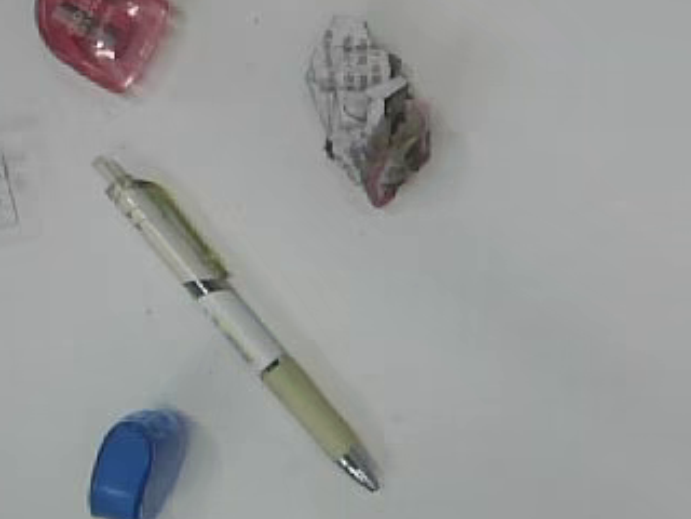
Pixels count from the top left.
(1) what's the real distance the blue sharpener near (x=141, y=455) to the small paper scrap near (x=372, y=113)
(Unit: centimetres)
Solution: Just about 13.6cm.
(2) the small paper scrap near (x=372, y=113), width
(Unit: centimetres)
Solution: Somewhere near 3.4cm.
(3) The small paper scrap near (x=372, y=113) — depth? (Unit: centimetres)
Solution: It's 35.3cm away.
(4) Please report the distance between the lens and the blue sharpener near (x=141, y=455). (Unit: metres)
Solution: Estimated at 0.338m.
